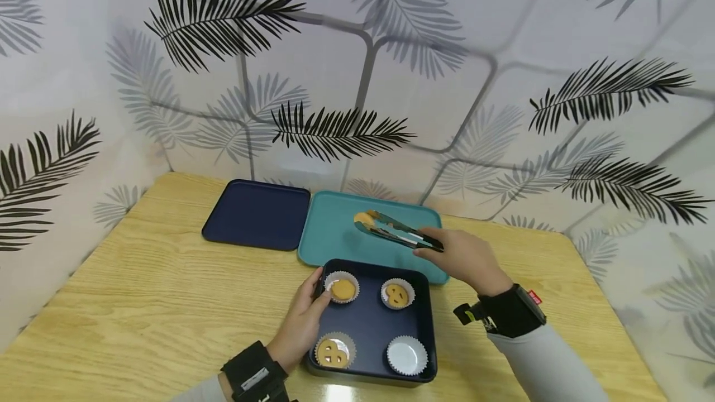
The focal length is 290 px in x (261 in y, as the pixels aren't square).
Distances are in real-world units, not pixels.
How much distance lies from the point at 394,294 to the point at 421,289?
0.052m

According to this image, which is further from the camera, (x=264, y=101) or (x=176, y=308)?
(x=264, y=101)

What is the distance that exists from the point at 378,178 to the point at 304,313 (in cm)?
35.3

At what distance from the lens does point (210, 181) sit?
0.654m

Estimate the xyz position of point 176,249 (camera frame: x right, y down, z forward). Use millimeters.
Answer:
(-326, 97, 521)

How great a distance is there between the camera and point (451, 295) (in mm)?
546

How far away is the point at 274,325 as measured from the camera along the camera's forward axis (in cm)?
45.5

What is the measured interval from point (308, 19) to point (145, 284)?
1.700ft

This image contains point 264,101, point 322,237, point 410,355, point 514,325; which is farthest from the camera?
point 322,237

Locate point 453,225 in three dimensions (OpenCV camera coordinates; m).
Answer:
(0.236, 0.063, 0.697)

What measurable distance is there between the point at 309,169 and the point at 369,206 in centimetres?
16.4

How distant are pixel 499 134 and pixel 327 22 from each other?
1.153 feet

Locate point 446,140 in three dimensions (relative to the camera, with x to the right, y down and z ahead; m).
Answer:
(0.169, -0.127, 0.543)

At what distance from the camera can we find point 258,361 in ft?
1.172

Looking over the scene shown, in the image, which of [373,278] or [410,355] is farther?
[373,278]

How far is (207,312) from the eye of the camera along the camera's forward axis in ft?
1.486

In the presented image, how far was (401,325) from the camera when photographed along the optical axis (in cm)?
48.8

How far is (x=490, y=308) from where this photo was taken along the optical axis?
38.0 centimetres

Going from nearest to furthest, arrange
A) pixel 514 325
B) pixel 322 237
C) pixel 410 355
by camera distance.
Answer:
pixel 514 325 → pixel 410 355 → pixel 322 237

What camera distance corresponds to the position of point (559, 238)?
0.723 m

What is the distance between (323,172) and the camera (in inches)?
25.16

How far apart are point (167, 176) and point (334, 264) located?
45.4 cm

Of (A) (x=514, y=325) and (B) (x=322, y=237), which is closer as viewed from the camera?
(A) (x=514, y=325)
